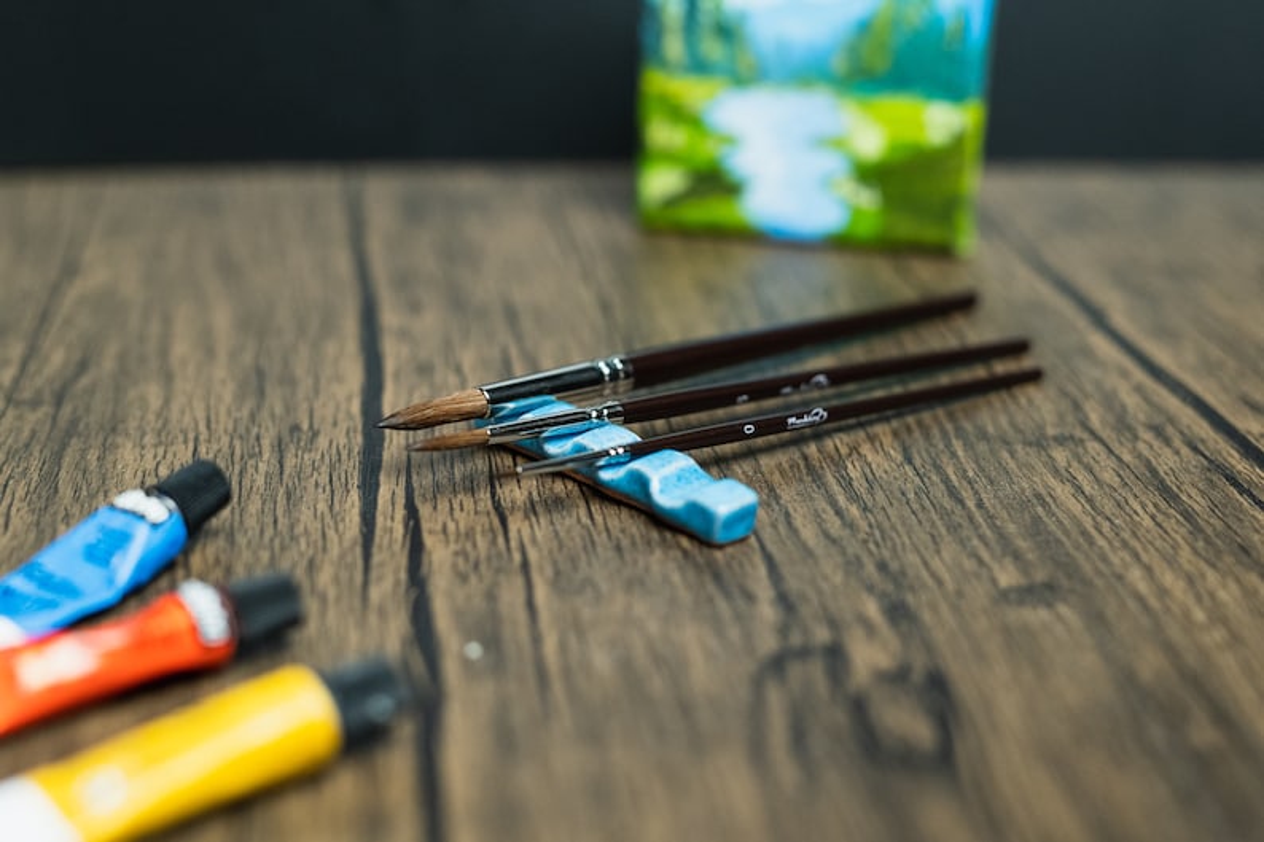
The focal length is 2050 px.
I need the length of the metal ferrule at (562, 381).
36 millimeters
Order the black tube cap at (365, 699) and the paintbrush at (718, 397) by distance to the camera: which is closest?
the black tube cap
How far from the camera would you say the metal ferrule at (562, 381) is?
491 millimeters
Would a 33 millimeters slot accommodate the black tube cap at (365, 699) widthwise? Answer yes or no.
yes
